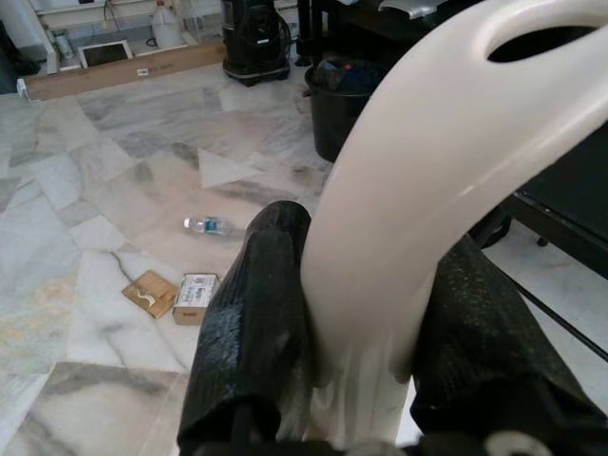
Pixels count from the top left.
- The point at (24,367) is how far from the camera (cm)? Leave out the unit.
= 82
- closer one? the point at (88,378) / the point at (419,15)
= point at (88,378)
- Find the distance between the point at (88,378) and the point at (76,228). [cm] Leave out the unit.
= 49
